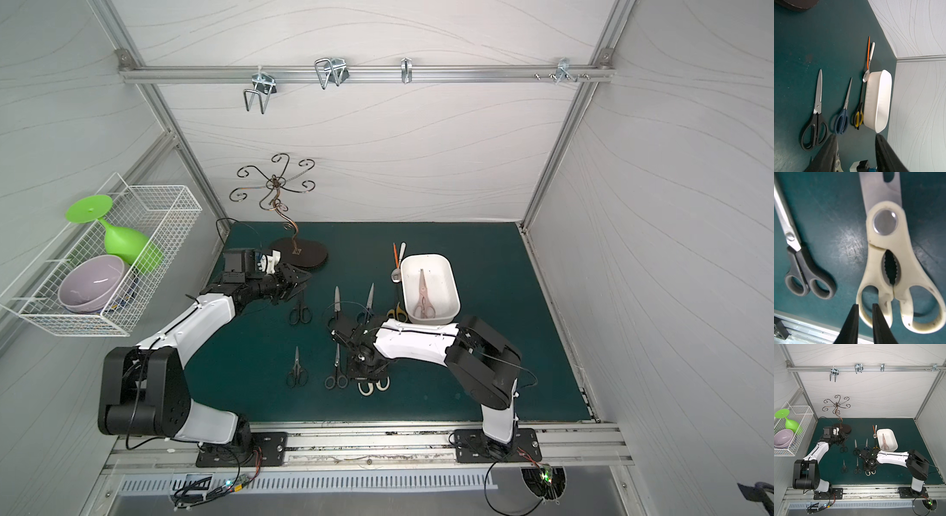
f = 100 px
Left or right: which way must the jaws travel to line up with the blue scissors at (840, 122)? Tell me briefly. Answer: Left, I think.
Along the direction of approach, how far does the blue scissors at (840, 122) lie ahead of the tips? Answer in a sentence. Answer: It's 14.9 cm.
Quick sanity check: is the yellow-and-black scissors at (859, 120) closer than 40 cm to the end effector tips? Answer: yes
